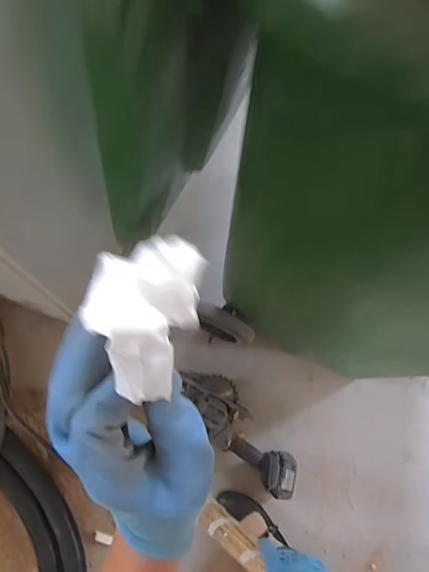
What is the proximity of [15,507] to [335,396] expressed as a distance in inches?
36.06

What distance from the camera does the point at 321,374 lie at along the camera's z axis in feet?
3.926

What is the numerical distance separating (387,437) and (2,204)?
1.146m

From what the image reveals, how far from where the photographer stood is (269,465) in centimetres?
104.7

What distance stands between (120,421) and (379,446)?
1176 mm

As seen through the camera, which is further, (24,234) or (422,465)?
(422,465)

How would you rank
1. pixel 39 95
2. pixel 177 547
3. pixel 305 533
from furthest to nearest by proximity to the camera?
pixel 305 533 → pixel 39 95 → pixel 177 547

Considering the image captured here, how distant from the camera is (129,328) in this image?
209 millimetres

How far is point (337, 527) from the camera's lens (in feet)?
3.660

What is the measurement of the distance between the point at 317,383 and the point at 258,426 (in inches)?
8.37

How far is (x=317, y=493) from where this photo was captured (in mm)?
1136

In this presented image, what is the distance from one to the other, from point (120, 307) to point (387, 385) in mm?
1167

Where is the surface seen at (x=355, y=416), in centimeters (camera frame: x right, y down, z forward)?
(40.5, 38.9, 119.8)

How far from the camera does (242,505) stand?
1.061 metres

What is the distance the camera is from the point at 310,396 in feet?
3.889

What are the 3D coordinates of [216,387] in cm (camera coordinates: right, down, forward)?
(0.5, 28.7, 111.6)

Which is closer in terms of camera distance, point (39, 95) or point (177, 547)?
point (177, 547)

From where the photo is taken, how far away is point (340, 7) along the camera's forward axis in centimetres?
24.1

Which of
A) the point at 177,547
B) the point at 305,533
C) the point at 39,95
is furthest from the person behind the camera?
the point at 305,533

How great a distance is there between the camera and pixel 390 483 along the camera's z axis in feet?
3.825

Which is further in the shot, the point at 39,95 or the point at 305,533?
the point at 305,533

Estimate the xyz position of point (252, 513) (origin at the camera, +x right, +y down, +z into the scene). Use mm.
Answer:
(100, 608, 1046)

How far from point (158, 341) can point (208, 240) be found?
99.0 cm
